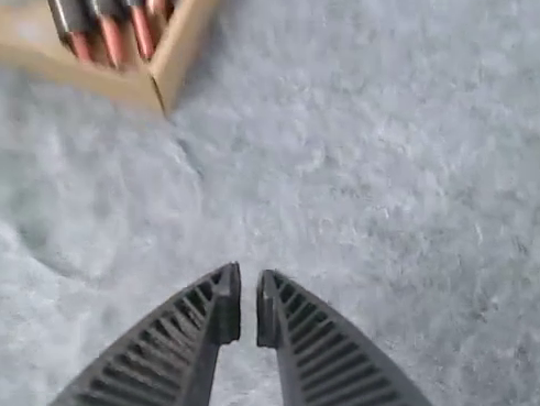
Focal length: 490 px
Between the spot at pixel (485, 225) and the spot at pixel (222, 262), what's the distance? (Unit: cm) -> Around 13.1 centimetres.
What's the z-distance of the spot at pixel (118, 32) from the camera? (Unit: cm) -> Around 27.4 centimetres.
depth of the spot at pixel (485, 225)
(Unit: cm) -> Around 24.3 centimetres.
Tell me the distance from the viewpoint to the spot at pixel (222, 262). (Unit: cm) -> Around 24.0 centimetres.
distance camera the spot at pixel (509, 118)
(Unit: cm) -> Around 26.2 centimetres.
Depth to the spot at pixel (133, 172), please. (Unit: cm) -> Around 25.5 centimetres.
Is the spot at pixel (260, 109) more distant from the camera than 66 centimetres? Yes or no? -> No.
